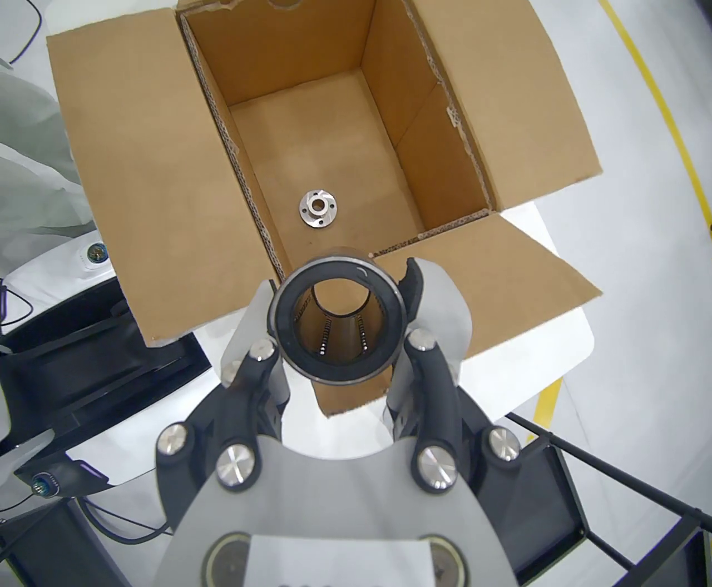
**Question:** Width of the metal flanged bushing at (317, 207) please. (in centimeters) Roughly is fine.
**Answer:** 6 cm

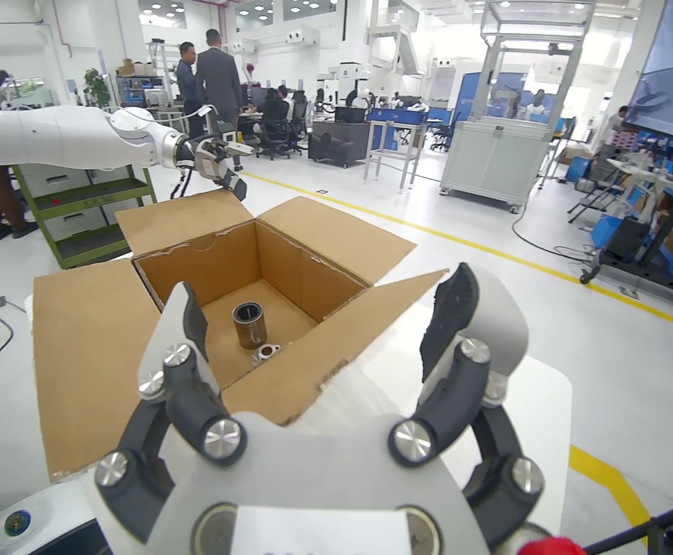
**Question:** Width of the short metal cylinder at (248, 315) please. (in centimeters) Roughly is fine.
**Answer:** 5 cm

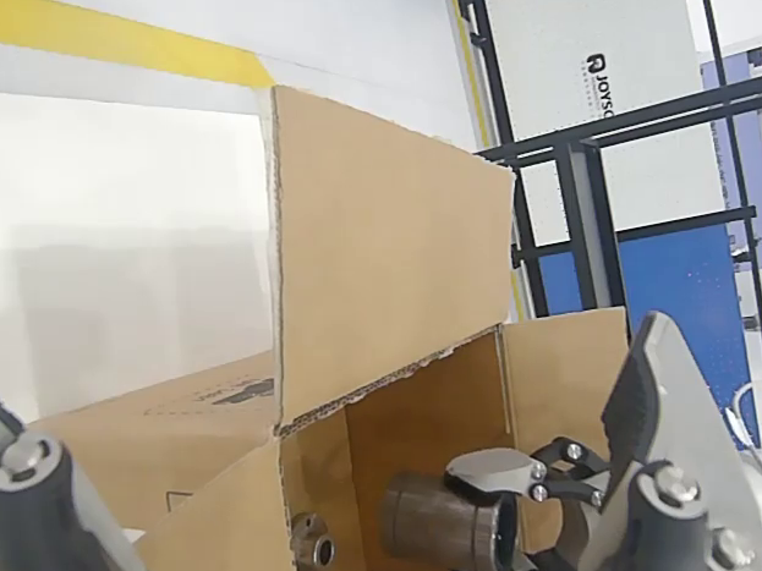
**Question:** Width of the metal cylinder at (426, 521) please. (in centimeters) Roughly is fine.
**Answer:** 4 cm

